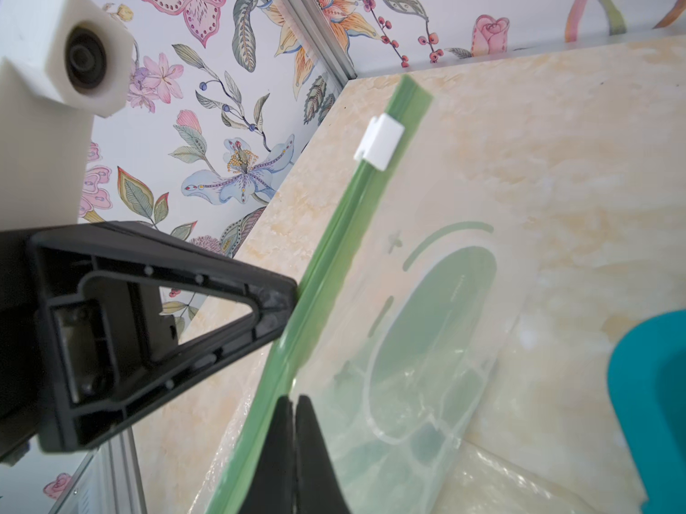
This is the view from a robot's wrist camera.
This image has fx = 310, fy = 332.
Given 0.2 metres, is the spot at pixel (451, 60) nearer the camera than that?
=> No.
Distance, the spot at pixel (451, 60) to the spot at pixel (633, 288)? Answer in a sentence.
=> The estimated distance from the spot at pixel (633, 288) to the spot at pixel (451, 60) is 0.380 metres.
Is the spot at pixel (328, 112) in excess of 1 metre from the lens?
=> No.
Range to the spot at pixel (633, 288)? Tell me briefly.
=> The spot at pixel (633, 288) sits 0.246 metres from the camera.
Which object has the greater depth, the spot at pixel (603, 45) or the spot at pixel (96, 243)? Answer in a sentence.
=> Comparing how far the spot at pixel (603, 45) and the spot at pixel (96, 243) are from the camera, the farther is the spot at pixel (603, 45).
Does the spot at pixel (232, 350) lie farther from the camera than the spot at pixel (337, 16)?
=> No.
If I drew a straight line from the spot at pixel (337, 16) to the spot at pixel (603, 45), how long would it be? Answer in a sentence.
=> In the real scene, the spot at pixel (337, 16) and the spot at pixel (603, 45) are separated by 0.365 metres, point to point.
I need the actual distance from the spot at pixel (96, 243) to the spot at pixel (328, 112), not the on-screen one. Answer in a sentence.
=> Measured in 3D, the distance from the spot at pixel (96, 243) to the spot at pixel (328, 112) is 0.564 metres.
